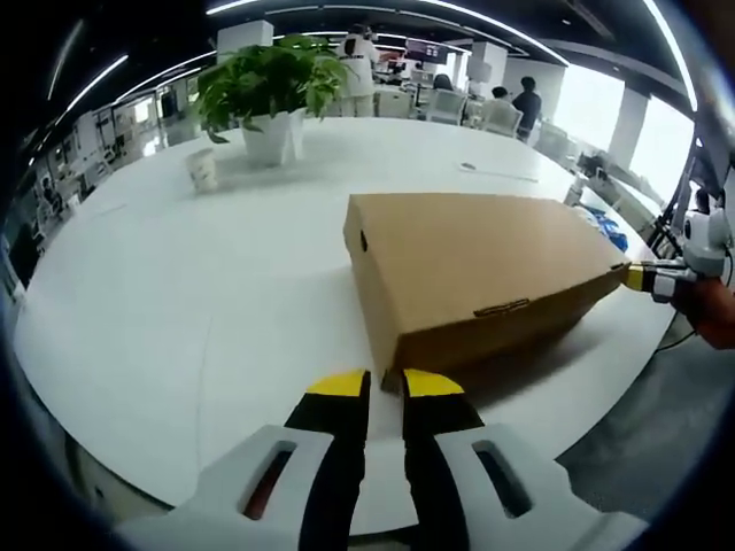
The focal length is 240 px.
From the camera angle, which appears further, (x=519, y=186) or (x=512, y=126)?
(x=512, y=126)

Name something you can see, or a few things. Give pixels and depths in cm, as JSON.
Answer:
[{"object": "round white tabletop", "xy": [172, 310], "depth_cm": 20.8}]

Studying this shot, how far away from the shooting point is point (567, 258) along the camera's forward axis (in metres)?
0.164

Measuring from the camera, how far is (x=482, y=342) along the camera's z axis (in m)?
0.145

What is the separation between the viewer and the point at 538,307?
13.7 cm

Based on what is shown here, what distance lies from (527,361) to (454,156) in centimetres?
58.3

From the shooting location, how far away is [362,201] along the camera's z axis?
0.649 feet

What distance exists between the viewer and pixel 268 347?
0.654 ft

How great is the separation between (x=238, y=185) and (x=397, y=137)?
0.517m

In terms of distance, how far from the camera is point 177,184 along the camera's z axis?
0.441 metres

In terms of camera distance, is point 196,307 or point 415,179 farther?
point 415,179

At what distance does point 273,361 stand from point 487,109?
3450 mm

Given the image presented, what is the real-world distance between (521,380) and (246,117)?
578 mm

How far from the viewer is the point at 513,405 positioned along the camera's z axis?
0.557ft

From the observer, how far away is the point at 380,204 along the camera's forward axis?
196mm

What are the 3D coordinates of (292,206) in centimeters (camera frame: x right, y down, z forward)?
(-13.8, -9.6, 36.7)

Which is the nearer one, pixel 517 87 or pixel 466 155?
pixel 466 155

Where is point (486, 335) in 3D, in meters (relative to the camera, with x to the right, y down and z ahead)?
(0.068, 0.044, 0.138)
